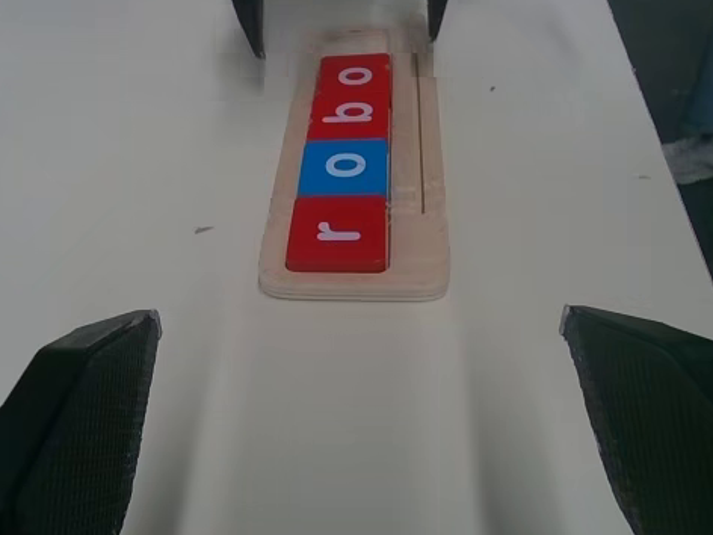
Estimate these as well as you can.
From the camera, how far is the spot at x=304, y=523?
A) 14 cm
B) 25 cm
A
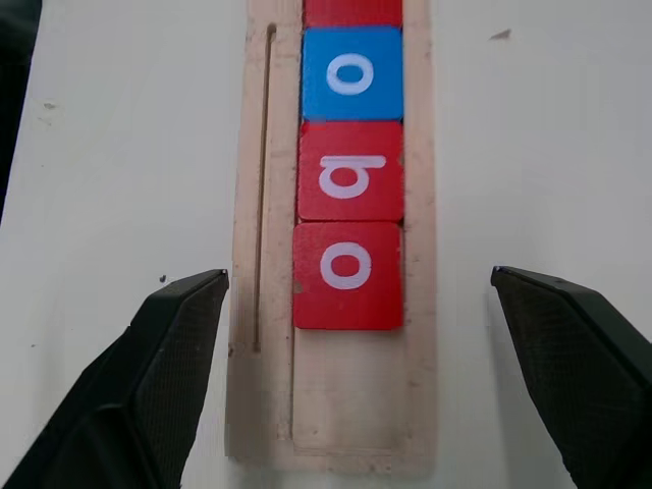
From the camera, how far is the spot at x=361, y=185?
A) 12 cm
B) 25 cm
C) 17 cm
A
